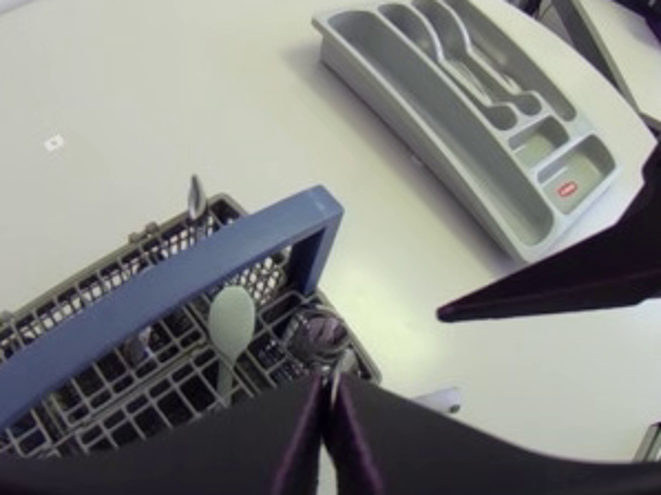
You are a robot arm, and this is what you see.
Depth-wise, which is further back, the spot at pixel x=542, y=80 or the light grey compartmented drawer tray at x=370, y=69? Looks like the spot at pixel x=542, y=80.
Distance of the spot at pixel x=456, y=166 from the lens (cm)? The depth is 47.6 cm.
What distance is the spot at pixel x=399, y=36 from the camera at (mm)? About 551 mm.
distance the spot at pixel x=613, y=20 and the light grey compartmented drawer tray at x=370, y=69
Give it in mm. They're about 870 mm apart.
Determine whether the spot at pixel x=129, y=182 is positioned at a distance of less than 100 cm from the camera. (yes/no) yes
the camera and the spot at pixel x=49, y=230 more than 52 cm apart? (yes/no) no
